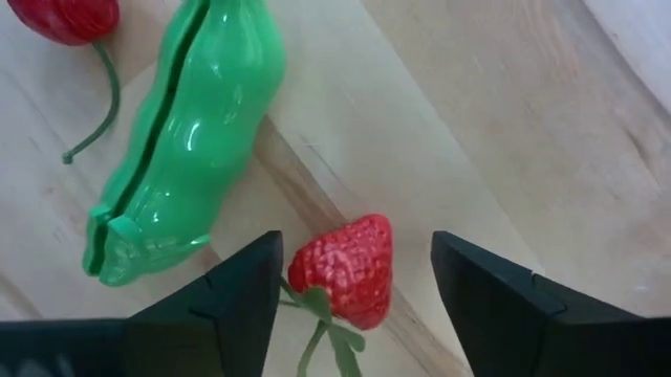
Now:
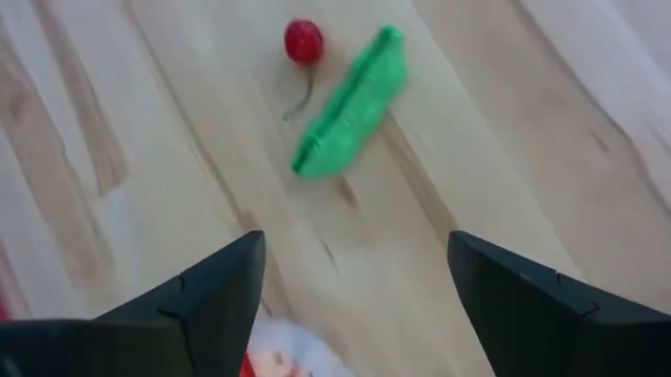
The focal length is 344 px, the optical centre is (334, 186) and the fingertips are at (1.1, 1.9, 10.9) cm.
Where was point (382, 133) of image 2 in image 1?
[262, 161]
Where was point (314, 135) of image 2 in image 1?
[105, 215]
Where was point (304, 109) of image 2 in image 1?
[112, 130]
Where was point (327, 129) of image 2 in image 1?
[132, 194]
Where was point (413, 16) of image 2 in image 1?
out of view
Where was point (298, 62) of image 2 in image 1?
[69, 41]
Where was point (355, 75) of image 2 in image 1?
[172, 65]
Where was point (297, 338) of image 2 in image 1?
out of view
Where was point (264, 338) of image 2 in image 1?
out of view
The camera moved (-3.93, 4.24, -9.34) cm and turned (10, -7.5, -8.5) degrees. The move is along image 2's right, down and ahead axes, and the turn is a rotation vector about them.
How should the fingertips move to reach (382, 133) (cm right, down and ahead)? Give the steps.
In image 1: (262, 161)
Lens distortion: small
Without the rotation = (262, 161) rotated by (-10, 7.5, 8.5) degrees = (308, 214)
Parallax in y = 214 - 133 = 81 px
Pixels from centre = 214 - 186 = 28 px
Depth = (focal length * move down - pixels from centre * move ahead) / parallax = (344 * 4.24 - 28 * (-9.34)) / 81 = (1458.56 - (-261.52)) / 81 = 1720.08 / 81 = 21.2 cm
Right of the camera = (x - centre x) * depth / focal length = (382 - 334) * 21.2 / 344 = 3.0 cm
Down from the camera = (y - centre y) * depth / focal length = (133 - 186) * 21.2 / 344 = -3.3 cm
Offset = (right, down, depth) - fingertips = (3.0, -3.3, 21.2) - (1.1, 1.9, 10.9) = (1.9, -5.2, 10.3) cm
Would the fingertips close on that exact spot? no
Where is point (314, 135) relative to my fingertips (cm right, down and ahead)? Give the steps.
In image 1: (105, 215)
Lens distortion: small
Without the rotation = (105, 215) rotated by (-10, 7.5, 8.5) degrees = (155, 243)
Parallax in x = 155 - 314 = -159 px
Pixels from centre = 155 - 334 = -179 px
Depth = (focal length * move right - pixels from centre * move ahead) / parallax = (344 * (-3.93) - (-179) * (-9.34)) / (-159) = (-1351.92 - 1671.86) / (-159) = -3023.78 / (-159) = 19.0 cm
Right of the camera = (x - centre x) * depth / focal length = (314 - 334) * 19.0 / 344 = -1.1 cm
Down from the camera = (y - centre y) * depth / focal length = (135 - 186) * 19.0 / 344 = -2.8 cm
Offset = (right, down, depth) - fingertips = (-1.1, -2.8, 19.0) - (1.1, 1.9, 10.9) = (-2.2, -4.7, 8.1) cm
Would the fingertips close on that exact spot? no
